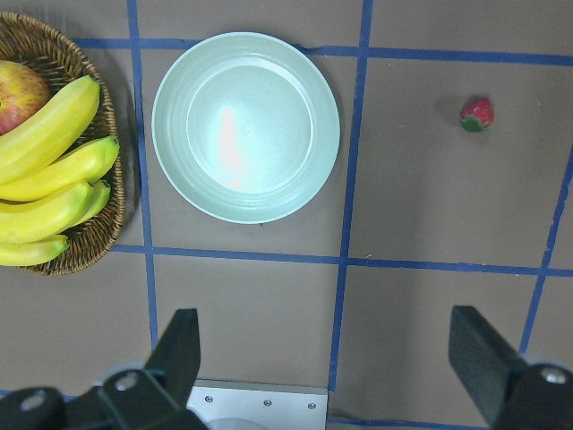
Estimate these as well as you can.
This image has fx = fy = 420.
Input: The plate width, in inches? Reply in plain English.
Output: Roughly 7.7 inches.
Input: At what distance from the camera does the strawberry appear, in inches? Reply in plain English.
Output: 16.4 inches.
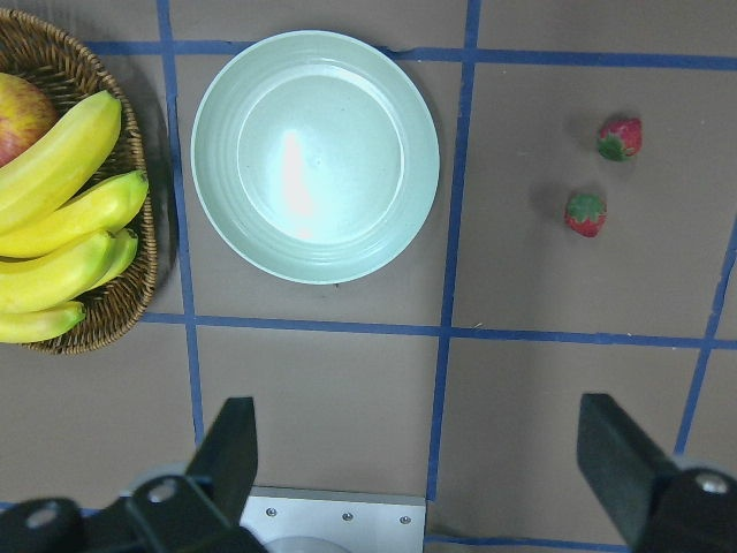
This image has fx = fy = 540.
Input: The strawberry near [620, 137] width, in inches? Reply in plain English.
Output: Roughly 1.2 inches.
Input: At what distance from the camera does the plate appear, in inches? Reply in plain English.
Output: 17.4 inches.
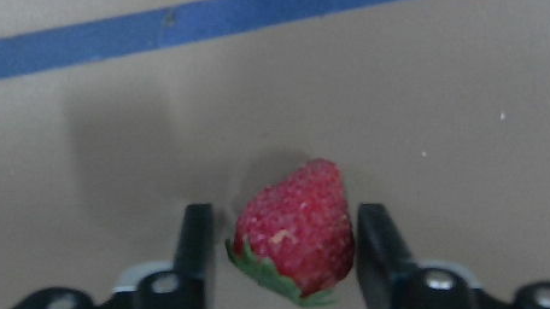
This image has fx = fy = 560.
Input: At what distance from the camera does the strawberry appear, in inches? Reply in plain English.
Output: 5.2 inches.
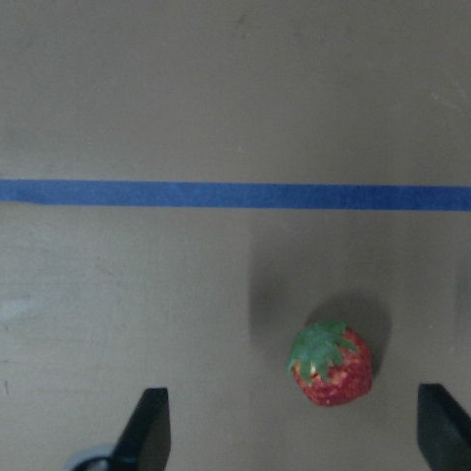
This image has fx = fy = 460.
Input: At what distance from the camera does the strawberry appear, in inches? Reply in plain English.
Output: 6.5 inches.
